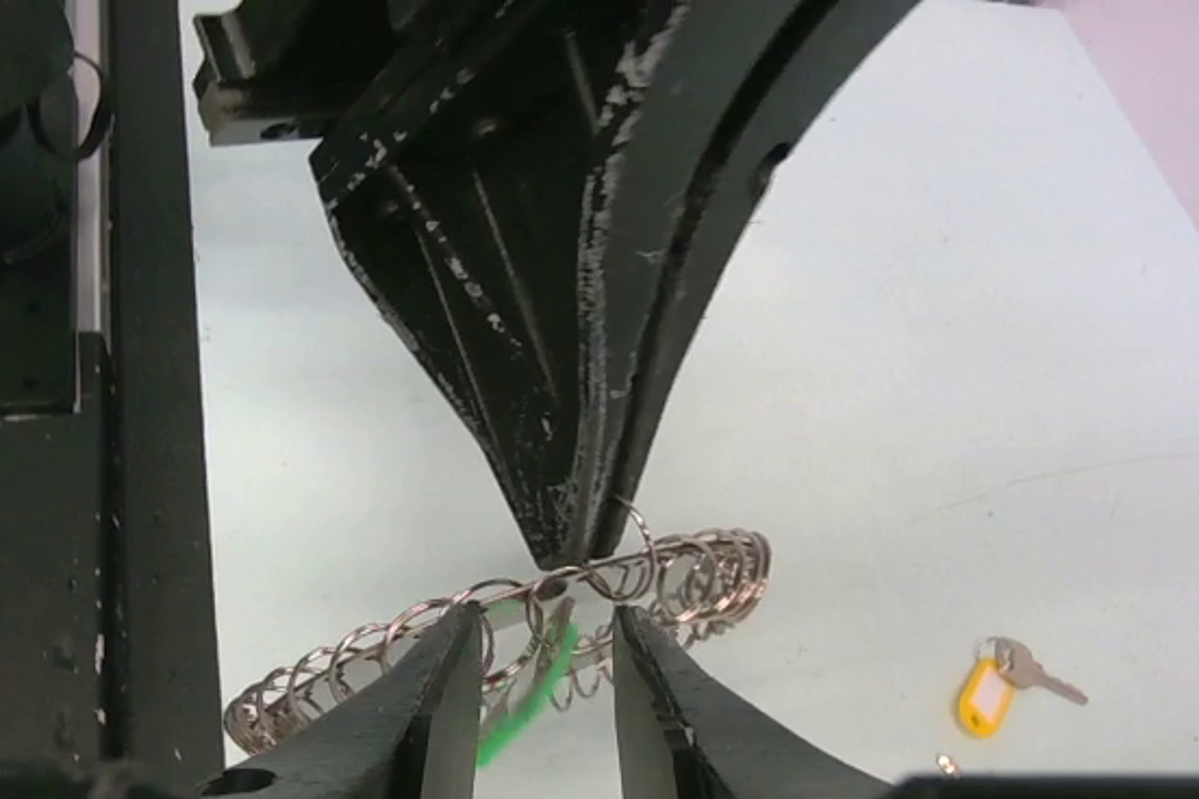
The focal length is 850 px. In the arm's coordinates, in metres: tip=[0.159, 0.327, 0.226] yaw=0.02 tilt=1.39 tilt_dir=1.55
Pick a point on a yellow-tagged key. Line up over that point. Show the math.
Yellow-tagged key: pixel (985, 700)
Spot straight below the gripper: (518, 668)
Error right in the image ~ 0.260 m
Error up in the image ~ 0.063 m (as if seen from straight overhead; perspective puts the point's pixel below the landing spot)
Image right, in the arm's axes = (cos(yaw), sin(yaw)) = (cos(0.02), sin(0.02)) = (1.000, 0.020)
Image up, in the arm's axes = (-sin(yaw), cos(yaw)) = (-0.020, 1.000)
Move = error right * image right + error up * image up = 0.260 * (1.000, 0.020) + 0.063 * (-0.020, 1.000) = (0.259, 0.068) m
Target = tip + move = (0.159, 0.327) + (0.259, 0.068) = (0.418, 0.395) m
Distance to move = sqrt(0.259**2 + 0.068**2) = 0.268 m
Lined up already (within 0.02 m)? 0.268 >= 0.02, so no
